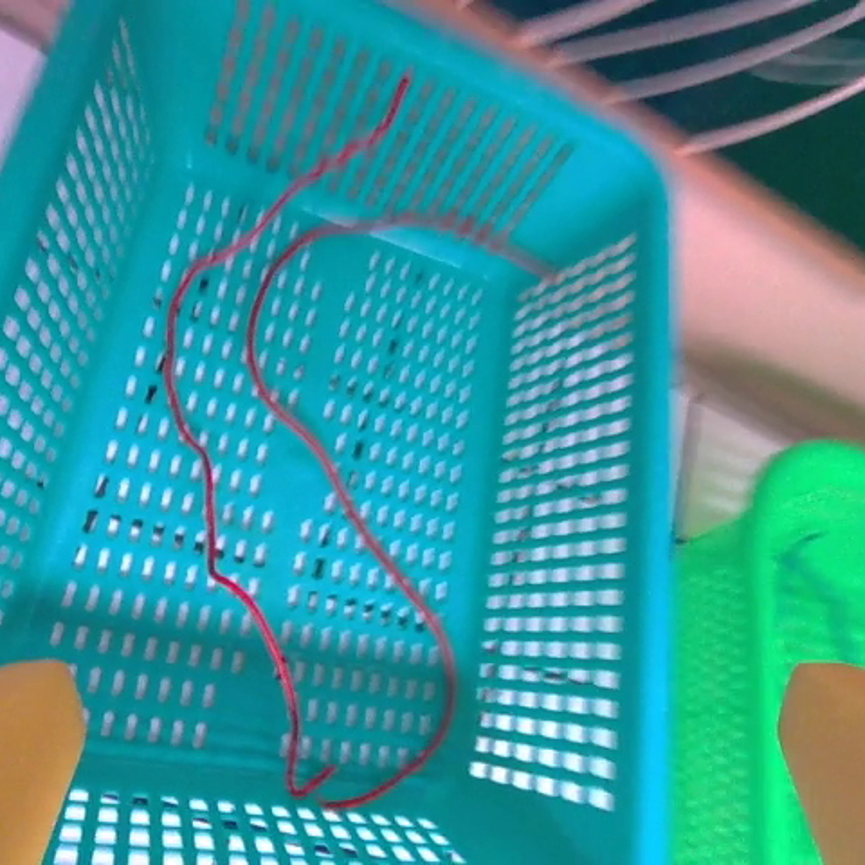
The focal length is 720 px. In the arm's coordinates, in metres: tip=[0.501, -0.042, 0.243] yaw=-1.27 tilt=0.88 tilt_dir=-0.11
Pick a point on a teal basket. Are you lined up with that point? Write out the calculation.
Teal basket: pixel (604, 453)
Going straight down, the gripper lands at: (185, 683)
Error right in the picture ≈ 0.155 m
Error up in the picture ≈ 0.096 m
Picture right, in the arm's axes = (cos(yaw), sin(yaw)) = (cos(-1.27), sin(-1.27)) = (0.296, -0.955)
Picture up, in the arm's axes = (-sin(yaw), cos(yaw)) = (0.955, 0.296)
Move = error right × picture right + error up × picture up = 0.155 × (0.296, -0.955) + 0.096 × (0.955, 0.296) = (0.138, -0.120) m
Goal = tip + move = (0.501, -0.042) + (0.138, -0.120) = (0.639, -0.162) m
Distance to move = √(0.138² + (-0.120)²) = 0.183 m
Lined up (within 0.02 m)? 0.183 ≥ 0.02, so no
